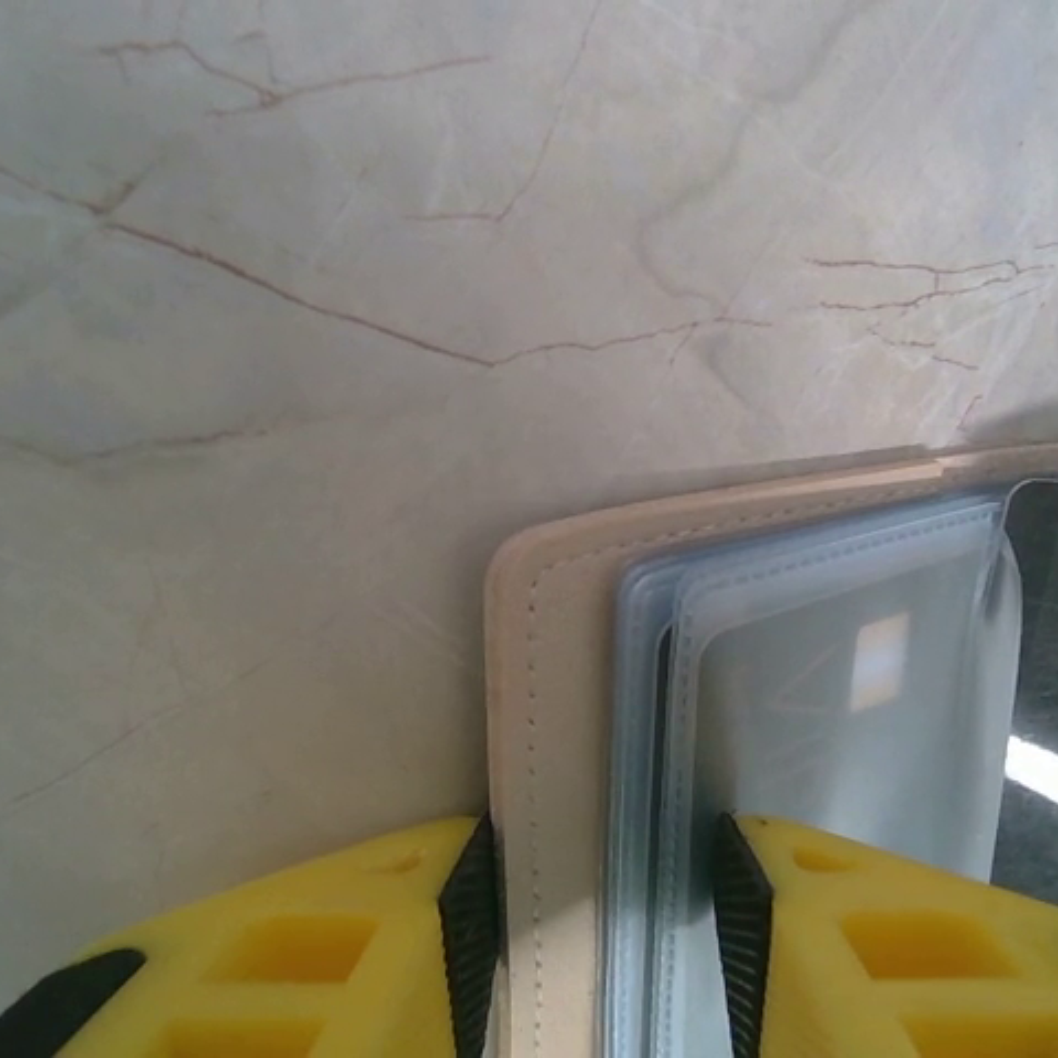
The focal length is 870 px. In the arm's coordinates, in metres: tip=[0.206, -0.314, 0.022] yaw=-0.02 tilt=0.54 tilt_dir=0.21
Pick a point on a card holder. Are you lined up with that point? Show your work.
Card holder: at (547, 728)
Where the gripper would land: (607, 859)
Gap right in the picture ~ -0.005 m
Gap up in the picture ~ 0.018 m
Picture right, in the arm's axes = (cos(yaw), sin(yaw)) = (cos(-0.02), sin(-0.02)) = (1.000, -0.020)
Picture up, in the arm's axes = (-sin(yaw), cos(yaw)) = (0.020, 1.000)
Move = gap right * picture right + gap up * picture up = -0.005 * (1.000, -0.020) + 0.018 * (0.020, 1.000) = (-0.005, 0.018) m
New position = tip + move = (0.206, -0.314) + (-0.005, 0.018) = (0.201, -0.296) m
Length of the move = sqrt((-0.005)**2 + 0.018**2) = 0.019 m
Lined up (within 0.02 m)? 0.019 < 0.02, so yes
